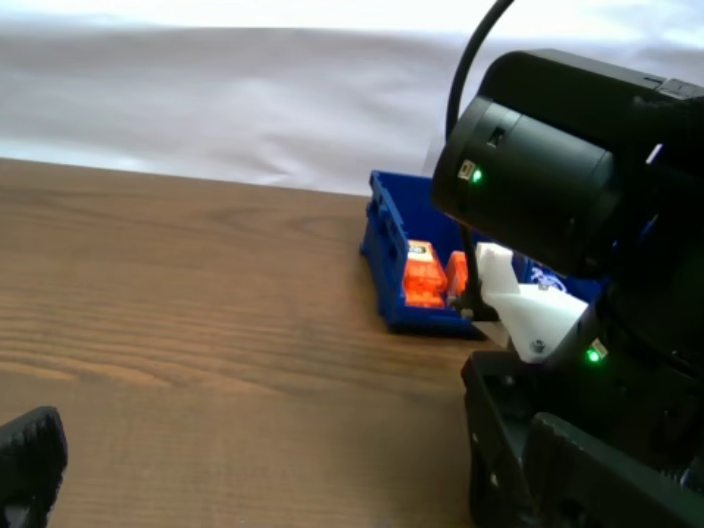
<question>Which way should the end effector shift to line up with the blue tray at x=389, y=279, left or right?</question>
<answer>That's right.</answer>
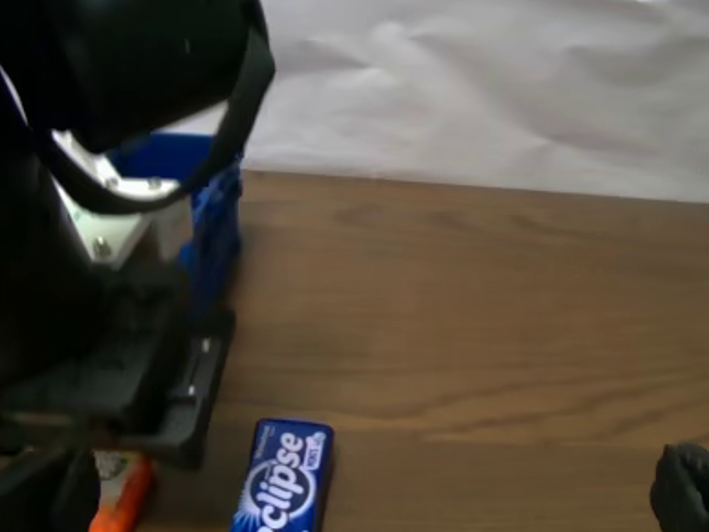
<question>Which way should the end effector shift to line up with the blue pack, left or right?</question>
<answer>That's left.</answer>
